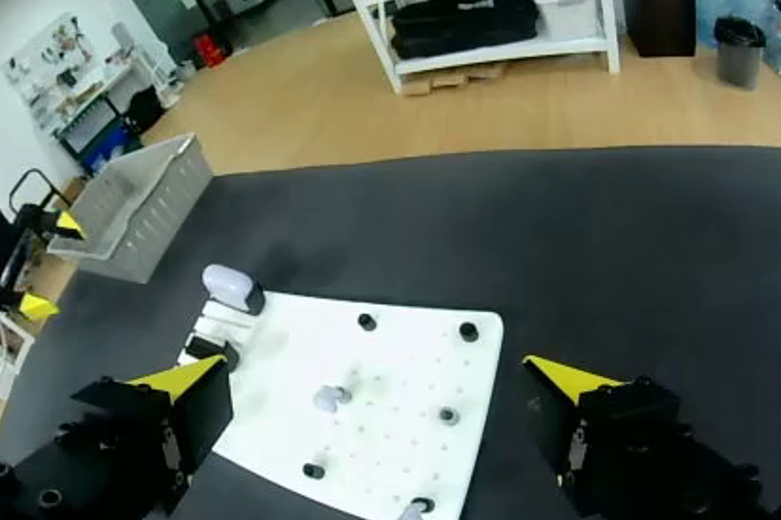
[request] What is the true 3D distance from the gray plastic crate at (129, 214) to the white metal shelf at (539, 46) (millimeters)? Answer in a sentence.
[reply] The actual distance between the gray plastic crate at (129, 214) and the white metal shelf at (539, 46) is close to 1761 millimetres.
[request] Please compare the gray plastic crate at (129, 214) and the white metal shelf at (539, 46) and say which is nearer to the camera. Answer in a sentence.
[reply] In the comparison between the gray plastic crate at (129, 214) and the white metal shelf at (539, 46), the closer to the camera is the gray plastic crate.
